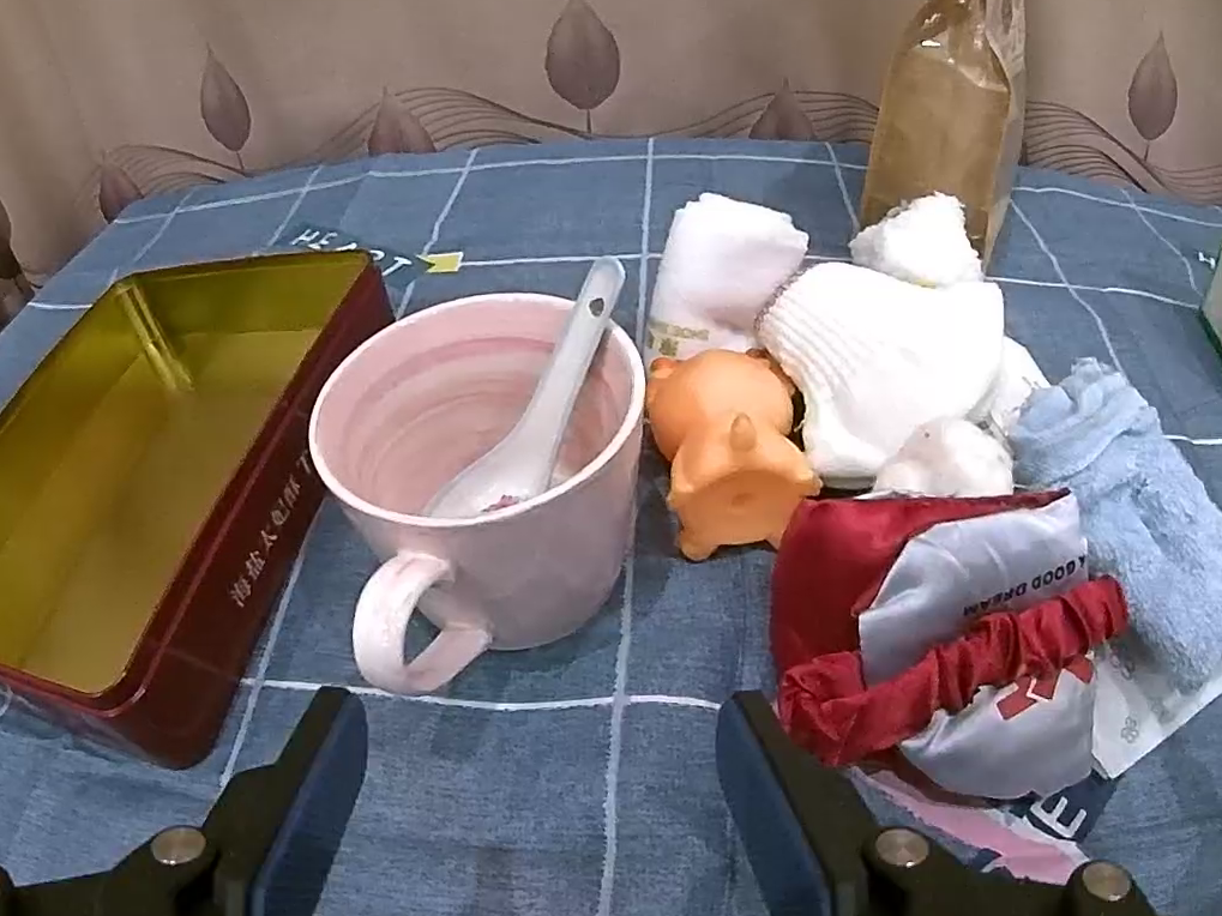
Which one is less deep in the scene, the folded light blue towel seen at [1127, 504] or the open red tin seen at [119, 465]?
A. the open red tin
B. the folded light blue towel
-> B
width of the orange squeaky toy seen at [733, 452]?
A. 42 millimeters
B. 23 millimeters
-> A
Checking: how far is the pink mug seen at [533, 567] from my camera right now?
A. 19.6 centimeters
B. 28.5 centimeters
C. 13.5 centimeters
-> A
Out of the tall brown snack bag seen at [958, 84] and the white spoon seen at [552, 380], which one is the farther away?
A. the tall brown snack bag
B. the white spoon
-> A
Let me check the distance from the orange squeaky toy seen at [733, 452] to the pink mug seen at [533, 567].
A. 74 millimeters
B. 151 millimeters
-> A
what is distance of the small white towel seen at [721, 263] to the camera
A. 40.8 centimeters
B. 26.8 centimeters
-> B
